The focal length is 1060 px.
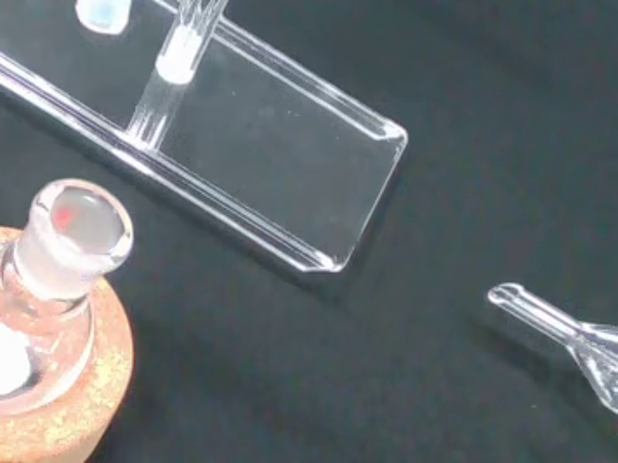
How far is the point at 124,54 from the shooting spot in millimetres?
427

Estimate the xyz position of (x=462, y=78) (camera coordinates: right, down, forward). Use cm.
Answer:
(7.4, -7.4, 51.7)

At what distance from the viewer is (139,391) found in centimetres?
34.3

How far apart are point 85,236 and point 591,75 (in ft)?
1.26

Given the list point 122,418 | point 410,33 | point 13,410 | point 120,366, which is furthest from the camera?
point 410,33

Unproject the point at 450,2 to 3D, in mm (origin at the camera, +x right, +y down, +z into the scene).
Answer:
(73, -119, 553)

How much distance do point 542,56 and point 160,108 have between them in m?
0.23

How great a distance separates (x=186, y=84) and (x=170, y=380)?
0.14 metres

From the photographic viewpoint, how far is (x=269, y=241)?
402mm

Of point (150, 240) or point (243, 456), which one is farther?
point (150, 240)

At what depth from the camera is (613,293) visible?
1.541 ft

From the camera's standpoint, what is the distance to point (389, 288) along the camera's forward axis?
41.5 centimetres

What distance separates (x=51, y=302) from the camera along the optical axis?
275 millimetres

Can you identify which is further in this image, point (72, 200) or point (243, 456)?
point (243, 456)

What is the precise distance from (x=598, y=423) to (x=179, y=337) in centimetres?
17.0

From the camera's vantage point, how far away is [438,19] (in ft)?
1.77

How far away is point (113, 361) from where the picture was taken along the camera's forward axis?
31.1cm

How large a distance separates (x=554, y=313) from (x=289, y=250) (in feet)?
0.37

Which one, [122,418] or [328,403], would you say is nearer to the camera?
[122,418]

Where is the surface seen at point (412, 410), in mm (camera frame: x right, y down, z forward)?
(37, 64, 386)

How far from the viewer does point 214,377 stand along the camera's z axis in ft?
1.17

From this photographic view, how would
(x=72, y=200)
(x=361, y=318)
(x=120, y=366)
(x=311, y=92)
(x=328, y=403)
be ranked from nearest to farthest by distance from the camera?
(x=72, y=200) < (x=120, y=366) < (x=328, y=403) < (x=361, y=318) < (x=311, y=92)

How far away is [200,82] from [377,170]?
0.08m
